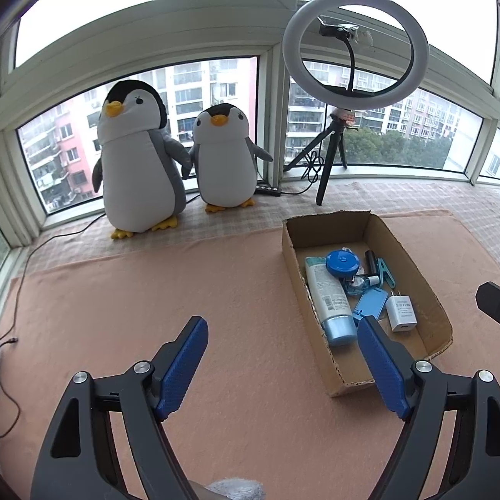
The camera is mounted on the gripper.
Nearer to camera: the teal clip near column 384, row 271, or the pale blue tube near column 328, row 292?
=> The pale blue tube
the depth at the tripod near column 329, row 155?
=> Roughly 45.8 cm
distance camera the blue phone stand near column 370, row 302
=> Roughly 31.9 cm
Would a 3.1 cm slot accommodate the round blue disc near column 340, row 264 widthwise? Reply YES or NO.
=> NO
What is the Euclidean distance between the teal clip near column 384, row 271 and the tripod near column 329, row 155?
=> Roughly 26.5 cm
